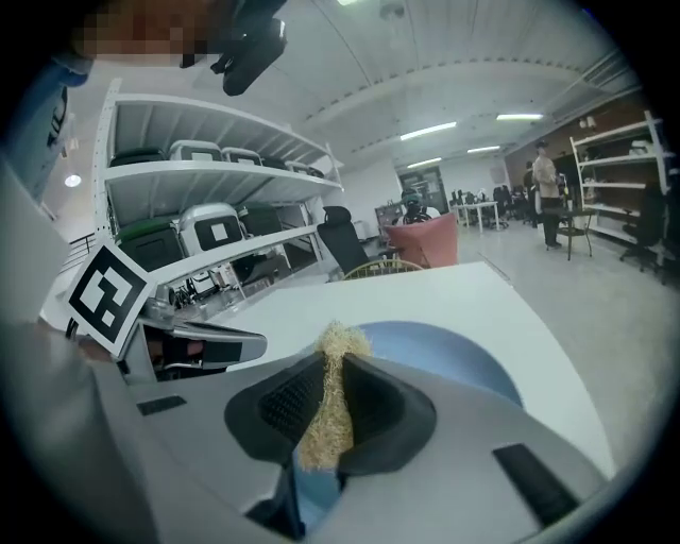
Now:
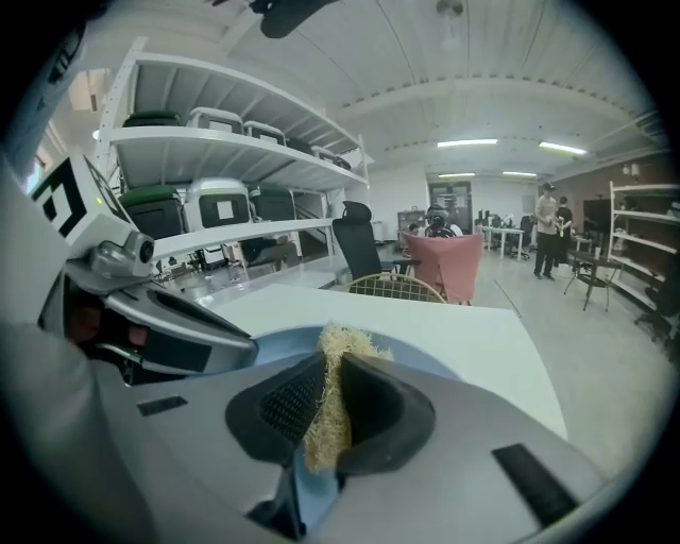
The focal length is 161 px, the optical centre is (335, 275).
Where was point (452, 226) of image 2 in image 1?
[427, 210]
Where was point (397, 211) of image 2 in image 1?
[374, 208]
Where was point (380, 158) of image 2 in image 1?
[349, 161]
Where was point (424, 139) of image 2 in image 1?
[387, 135]
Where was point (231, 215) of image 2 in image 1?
[225, 235]
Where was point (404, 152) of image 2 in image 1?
[370, 151]
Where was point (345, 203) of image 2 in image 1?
[325, 208]
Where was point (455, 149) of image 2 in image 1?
[418, 138]
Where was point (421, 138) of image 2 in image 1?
[384, 135]
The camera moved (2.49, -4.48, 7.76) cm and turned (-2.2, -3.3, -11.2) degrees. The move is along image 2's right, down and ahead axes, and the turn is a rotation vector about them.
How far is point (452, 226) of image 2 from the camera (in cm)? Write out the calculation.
In image 1: (427, 210)
Lens distortion: too large to triangulate
Depth ~ 126.1 cm
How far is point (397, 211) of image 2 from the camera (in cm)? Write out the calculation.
In image 1: (374, 208)
Lens distortion: small
Corrected for the turn = (374, 208) rotated by (2.2, 3.3, 11.2) degrees = (398, 210)
Shift in x = 398 - 397 = 1 px, too small to triangulate
Depth ~ 452.7 cm
